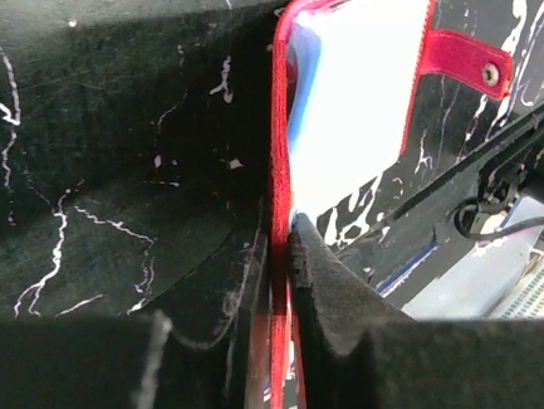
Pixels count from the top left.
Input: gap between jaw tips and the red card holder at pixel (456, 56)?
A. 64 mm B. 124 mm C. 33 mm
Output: B.
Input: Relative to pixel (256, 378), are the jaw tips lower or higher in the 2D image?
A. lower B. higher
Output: B.
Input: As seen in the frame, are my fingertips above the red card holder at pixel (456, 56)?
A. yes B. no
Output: B.
